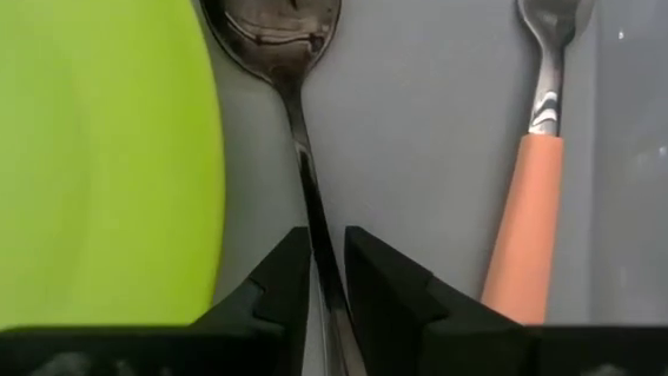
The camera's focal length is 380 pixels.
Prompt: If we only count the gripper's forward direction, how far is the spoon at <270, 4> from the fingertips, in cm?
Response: 2.5 cm.

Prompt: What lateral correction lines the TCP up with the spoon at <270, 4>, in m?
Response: 0.018 m left.

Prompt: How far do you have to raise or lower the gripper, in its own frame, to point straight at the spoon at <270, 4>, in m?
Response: 0.063 m up.

